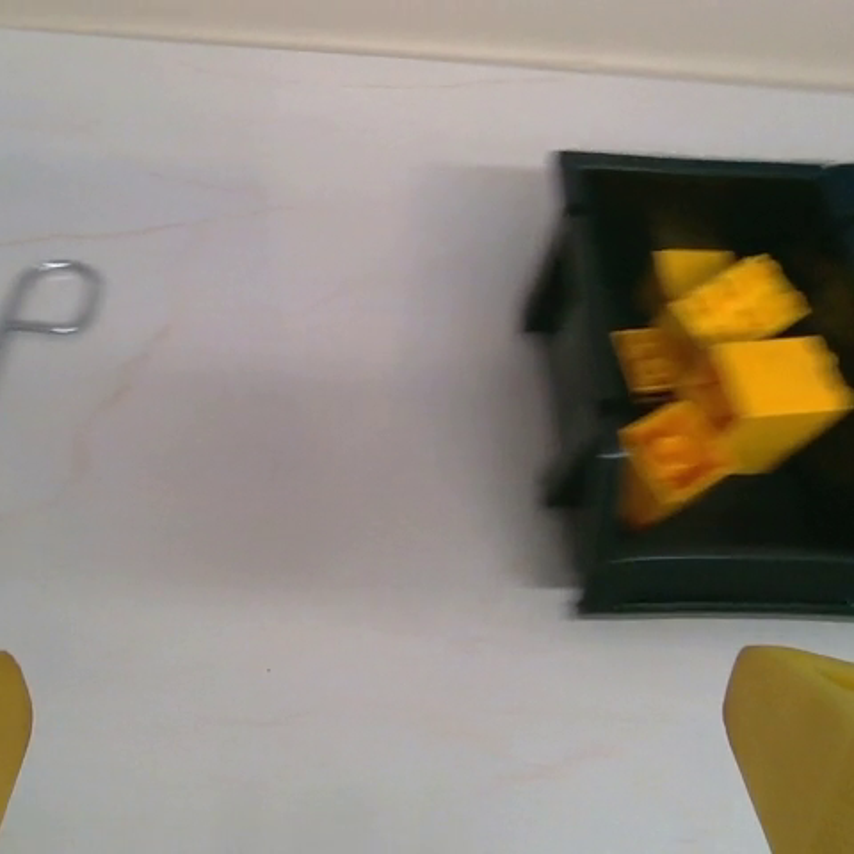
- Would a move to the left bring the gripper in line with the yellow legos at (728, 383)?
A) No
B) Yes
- A
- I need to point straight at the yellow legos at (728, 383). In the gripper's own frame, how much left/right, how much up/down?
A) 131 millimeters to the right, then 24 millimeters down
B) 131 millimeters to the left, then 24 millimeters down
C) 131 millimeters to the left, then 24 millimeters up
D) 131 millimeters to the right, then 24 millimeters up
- A
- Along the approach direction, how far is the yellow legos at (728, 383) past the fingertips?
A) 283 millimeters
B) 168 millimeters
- B
